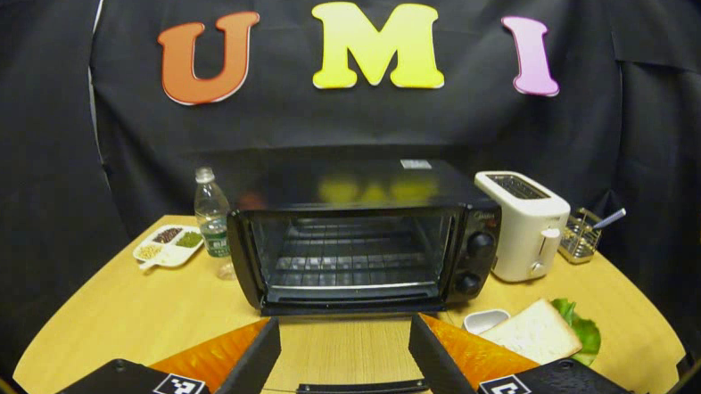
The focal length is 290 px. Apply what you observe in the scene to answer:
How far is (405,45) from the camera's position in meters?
0.665

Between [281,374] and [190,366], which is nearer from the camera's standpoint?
[190,366]

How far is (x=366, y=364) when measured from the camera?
0.992ft

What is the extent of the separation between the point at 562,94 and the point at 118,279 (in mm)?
1304

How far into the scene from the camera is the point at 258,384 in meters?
0.096

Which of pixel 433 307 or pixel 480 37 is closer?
pixel 433 307

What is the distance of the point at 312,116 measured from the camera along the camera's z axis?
70.8cm

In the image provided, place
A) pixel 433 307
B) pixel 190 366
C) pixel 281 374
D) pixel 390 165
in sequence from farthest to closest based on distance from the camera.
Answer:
pixel 390 165 > pixel 433 307 > pixel 281 374 > pixel 190 366

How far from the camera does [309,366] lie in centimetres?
30.0

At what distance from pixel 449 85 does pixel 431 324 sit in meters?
0.735

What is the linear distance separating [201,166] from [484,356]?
0.813m

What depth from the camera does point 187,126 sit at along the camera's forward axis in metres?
0.684

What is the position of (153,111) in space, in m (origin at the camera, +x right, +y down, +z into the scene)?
(-0.573, -0.285, 0.651)

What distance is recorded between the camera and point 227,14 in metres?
0.590

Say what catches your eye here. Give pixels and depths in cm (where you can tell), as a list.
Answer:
- wooden table (140, 316): 34.6 cm
- sandwich (540, 330)
- white toaster (523, 224): 38.0 cm
- door handle (361, 390): 24.4 cm
- electric oven (359, 236): 52.0 cm

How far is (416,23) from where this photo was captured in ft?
2.100

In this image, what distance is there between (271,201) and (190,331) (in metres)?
0.270

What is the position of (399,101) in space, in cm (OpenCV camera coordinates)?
(13.0, -28.6, 70.2)
